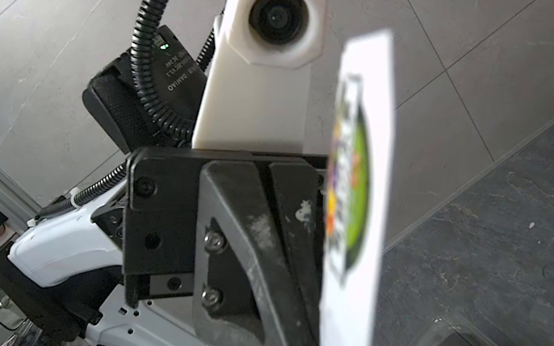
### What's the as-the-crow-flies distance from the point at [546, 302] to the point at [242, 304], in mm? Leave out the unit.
472

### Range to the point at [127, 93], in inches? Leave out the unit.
8.8

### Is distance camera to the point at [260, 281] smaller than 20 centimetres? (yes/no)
yes

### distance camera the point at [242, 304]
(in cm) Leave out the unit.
14.3

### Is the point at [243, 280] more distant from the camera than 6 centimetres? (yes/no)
yes

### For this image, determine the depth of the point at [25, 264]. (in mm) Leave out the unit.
417

